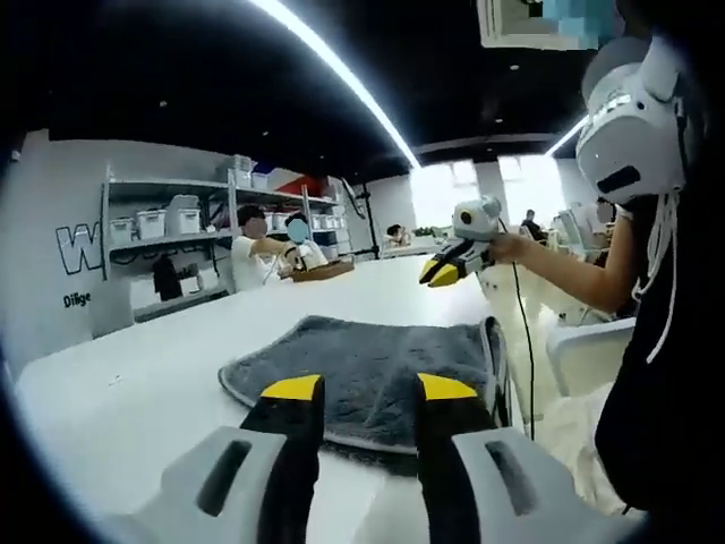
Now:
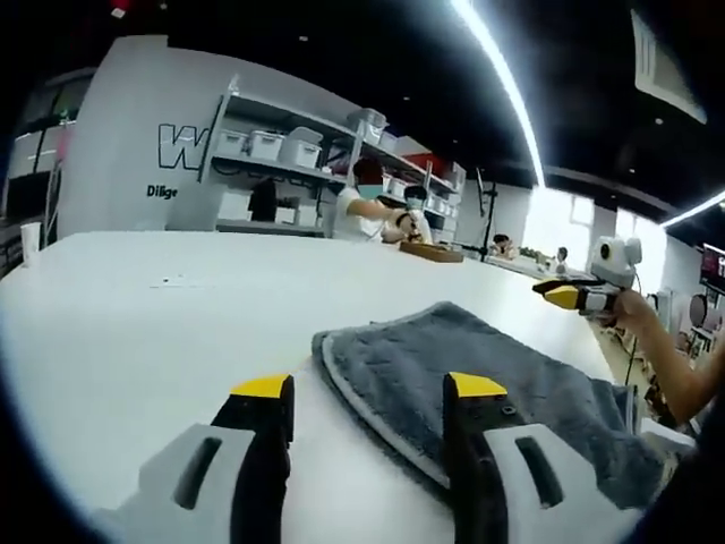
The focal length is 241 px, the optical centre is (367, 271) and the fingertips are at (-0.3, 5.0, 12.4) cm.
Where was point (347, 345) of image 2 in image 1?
[234, 370]
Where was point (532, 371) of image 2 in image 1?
[380, 342]
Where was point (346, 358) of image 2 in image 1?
[234, 377]
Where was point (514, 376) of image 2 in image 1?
[362, 352]
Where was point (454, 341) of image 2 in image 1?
[313, 344]
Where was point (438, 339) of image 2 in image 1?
[301, 346]
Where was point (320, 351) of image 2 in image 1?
[221, 380]
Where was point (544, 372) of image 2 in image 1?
[392, 340]
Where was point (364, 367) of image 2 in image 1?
[247, 380]
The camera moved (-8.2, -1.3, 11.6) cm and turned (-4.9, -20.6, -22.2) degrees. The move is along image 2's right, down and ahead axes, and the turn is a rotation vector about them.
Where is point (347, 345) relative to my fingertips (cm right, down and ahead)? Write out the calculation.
In image 1: (234, 370)
Lens distortion: too large to triangulate
Depth by eye: about 20.1 cm
Right of the camera: about -1.7 cm
Down from the camera: about 6.4 cm
From the fingertips = (right, down, depth) - fingertips = (-1.7, 6.4, 20.1) - (-0.3, 5.0, 12.4) = (-1.4, 1.4, 7.7) cm
Between the fingers? no
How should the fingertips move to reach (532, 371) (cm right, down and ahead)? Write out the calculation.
In image 1: (380, 342)
Lens distortion: too large to triangulate
Depth by eye: about 19.6 cm
Right of the camera: about 17.8 cm
Down from the camera: about 10.7 cm
From the fingertips = (right, down, depth) - fingertips = (17.8, 10.7, 19.6) - (-0.3, 5.0, 12.4) = (18.1, 5.7, 7.2) cm
Between the fingers? no
